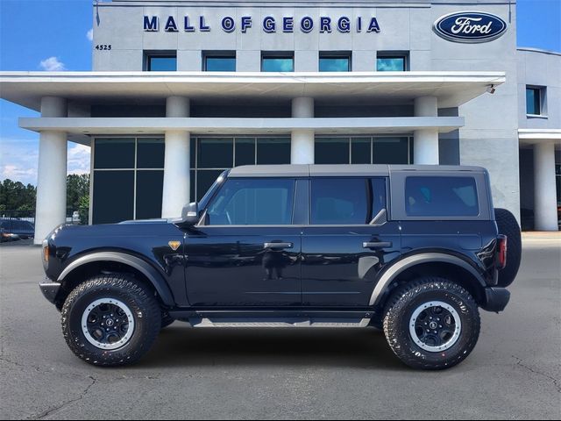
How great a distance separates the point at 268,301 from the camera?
480 cm

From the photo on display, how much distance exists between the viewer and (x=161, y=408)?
3771 millimetres

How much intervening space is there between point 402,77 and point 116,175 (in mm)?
13326

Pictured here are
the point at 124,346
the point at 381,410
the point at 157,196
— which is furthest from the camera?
the point at 157,196

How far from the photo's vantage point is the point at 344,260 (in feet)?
15.6

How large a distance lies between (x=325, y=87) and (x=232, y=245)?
1534cm

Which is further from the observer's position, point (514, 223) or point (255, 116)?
point (255, 116)

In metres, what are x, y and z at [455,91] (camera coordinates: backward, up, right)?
(-19.83, 4.98, 7.33)

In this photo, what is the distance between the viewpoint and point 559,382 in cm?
439

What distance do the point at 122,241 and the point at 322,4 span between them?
2120 centimetres

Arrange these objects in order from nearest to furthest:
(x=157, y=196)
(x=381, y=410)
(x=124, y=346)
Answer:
(x=381, y=410), (x=124, y=346), (x=157, y=196)

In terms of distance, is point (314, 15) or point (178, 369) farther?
point (314, 15)

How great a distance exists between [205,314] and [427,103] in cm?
1808

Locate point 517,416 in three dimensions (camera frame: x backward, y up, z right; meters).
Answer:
(-3.63, -1.58, 1.82)

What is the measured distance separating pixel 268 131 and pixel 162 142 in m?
5.10

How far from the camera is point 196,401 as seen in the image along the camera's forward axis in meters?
3.91

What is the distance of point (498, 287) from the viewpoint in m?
4.96

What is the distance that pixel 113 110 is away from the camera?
866 inches

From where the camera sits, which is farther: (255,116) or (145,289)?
(255,116)

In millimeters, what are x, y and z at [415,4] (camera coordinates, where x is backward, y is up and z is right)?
(-22984, 9991, 6583)

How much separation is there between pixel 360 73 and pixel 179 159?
8.13 m

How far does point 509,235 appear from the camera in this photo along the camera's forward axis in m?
5.25

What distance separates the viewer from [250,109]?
72.6 feet
